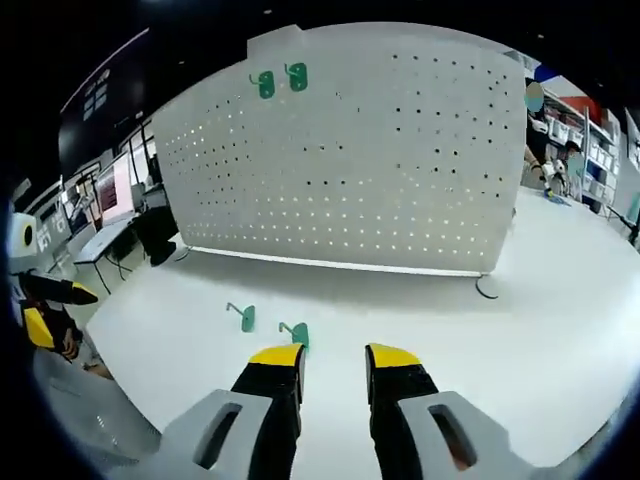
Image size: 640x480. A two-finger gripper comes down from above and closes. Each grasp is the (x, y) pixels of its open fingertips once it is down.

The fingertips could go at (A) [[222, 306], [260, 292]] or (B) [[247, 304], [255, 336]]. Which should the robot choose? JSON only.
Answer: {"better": "B", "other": "misses"}

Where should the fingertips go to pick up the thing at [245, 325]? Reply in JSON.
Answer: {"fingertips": [[234, 321], [261, 306]]}

